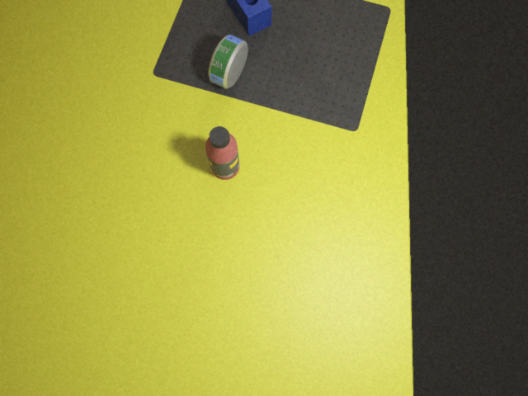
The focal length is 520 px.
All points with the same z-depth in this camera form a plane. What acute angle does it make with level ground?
About 17 deg.
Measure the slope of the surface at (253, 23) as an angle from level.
About 90 deg.
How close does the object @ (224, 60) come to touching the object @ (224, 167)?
About 10.4 cm.
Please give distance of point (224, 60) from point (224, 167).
About 17.8 cm.
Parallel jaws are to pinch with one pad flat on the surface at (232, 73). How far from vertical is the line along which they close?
About 89 deg.
